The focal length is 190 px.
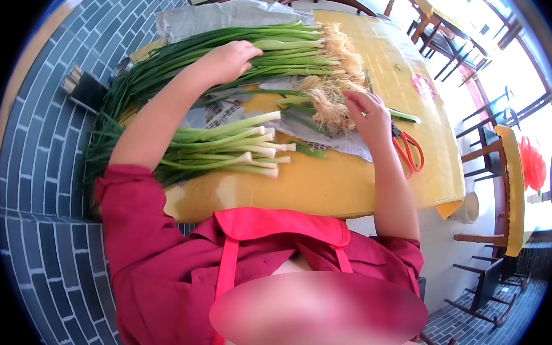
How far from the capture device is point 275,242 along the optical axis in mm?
246

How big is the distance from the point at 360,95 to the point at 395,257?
0.284 metres

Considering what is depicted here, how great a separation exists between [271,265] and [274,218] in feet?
0.247

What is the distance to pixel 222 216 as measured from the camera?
26.9 cm

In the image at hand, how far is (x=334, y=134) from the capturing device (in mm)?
373

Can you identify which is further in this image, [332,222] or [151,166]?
[332,222]

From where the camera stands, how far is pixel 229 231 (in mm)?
240

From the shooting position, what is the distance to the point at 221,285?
0.165 m

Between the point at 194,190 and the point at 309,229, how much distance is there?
0.838 ft

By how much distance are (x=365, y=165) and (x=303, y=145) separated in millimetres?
139

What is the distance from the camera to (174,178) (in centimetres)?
36.7

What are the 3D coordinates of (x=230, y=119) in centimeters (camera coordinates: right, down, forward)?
(-10.0, -11.7, 39.4)

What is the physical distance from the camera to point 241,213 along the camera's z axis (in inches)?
10.99

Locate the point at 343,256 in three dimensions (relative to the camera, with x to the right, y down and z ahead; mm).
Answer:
(94, 117, 233)

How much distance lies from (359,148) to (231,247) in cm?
30.7

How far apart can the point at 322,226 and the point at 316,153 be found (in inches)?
5.76

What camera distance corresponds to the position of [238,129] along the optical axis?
332mm

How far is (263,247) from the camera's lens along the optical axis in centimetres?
22.8

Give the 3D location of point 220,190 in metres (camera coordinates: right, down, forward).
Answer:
(-0.115, 0.037, 0.376)
